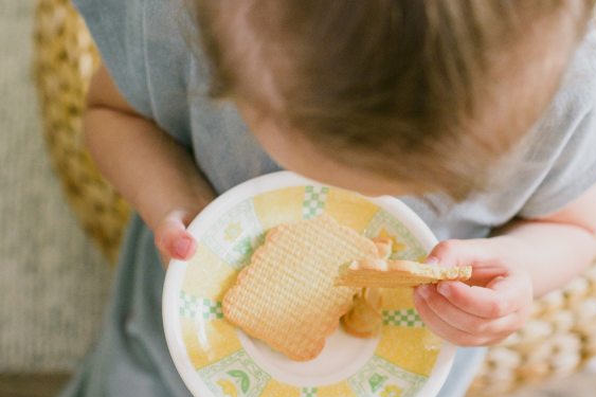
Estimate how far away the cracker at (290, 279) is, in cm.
62.5
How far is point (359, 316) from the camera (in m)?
0.635
